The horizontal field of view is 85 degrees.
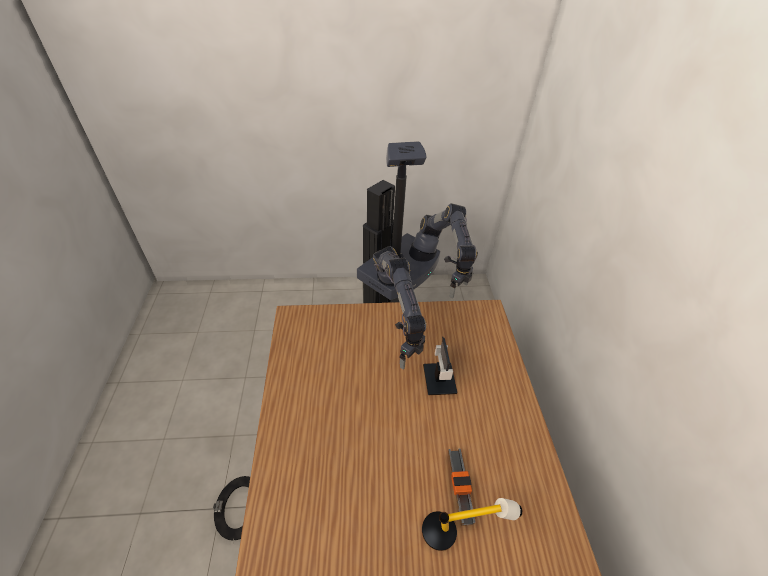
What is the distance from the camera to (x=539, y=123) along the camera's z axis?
248.0 cm

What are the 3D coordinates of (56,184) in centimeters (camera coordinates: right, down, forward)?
(-179.2, -56.6, 228.8)

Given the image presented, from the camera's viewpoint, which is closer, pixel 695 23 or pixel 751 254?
pixel 751 254

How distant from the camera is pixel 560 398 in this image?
230.8cm

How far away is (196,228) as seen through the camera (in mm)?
3038

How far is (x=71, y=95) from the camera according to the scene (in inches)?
92.59

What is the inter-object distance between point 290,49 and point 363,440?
6.677ft

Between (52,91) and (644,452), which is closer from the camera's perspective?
(644,452)

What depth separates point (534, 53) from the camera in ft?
7.75

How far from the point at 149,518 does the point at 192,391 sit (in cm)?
74.2

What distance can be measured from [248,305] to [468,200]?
1833mm

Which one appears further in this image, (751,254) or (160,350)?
(160,350)

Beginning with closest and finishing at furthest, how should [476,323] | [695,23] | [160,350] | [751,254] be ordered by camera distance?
[751,254] → [695,23] → [476,323] → [160,350]

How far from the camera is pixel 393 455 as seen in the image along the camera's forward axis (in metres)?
1.61

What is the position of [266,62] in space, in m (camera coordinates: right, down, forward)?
(-0.647, -1.241, 2.301)

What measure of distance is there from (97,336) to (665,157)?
3112 millimetres

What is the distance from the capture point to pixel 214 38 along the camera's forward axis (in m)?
2.20

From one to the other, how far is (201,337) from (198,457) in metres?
0.89

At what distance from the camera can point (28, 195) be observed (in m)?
2.09

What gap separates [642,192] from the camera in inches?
63.60

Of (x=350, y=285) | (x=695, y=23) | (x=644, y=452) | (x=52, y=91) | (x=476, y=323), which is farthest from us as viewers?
(x=350, y=285)

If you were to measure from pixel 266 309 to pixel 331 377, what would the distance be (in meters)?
1.51

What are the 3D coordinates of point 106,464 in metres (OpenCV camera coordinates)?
(-1.549, 0.985, 2.335)
